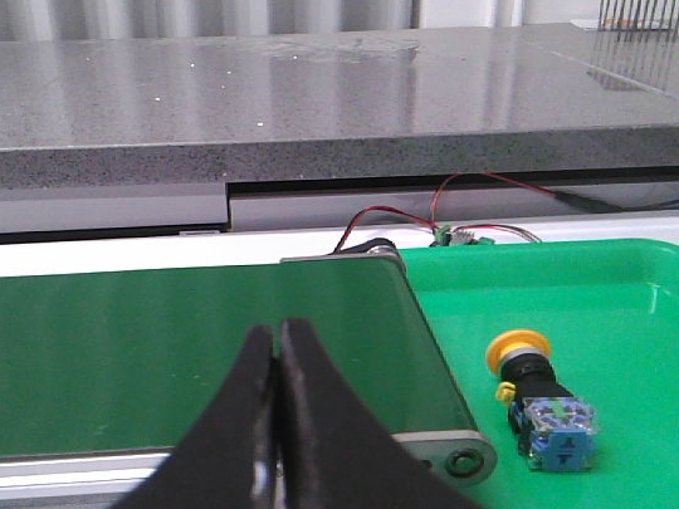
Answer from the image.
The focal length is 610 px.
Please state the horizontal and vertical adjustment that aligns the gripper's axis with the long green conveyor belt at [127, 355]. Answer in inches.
2.5 inches to the left, 3.1 inches down
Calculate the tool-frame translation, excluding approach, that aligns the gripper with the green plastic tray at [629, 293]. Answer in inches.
8.5 inches to the right, 4.5 inches down
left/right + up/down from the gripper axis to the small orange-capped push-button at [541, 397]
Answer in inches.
4.4 inches to the right, 3.9 inches down
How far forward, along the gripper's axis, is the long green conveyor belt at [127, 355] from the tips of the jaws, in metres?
roughly 0.119 metres
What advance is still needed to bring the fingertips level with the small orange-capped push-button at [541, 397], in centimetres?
roughly 11.7 centimetres
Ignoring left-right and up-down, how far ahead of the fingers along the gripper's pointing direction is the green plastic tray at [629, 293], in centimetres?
roughly 23.5 centimetres
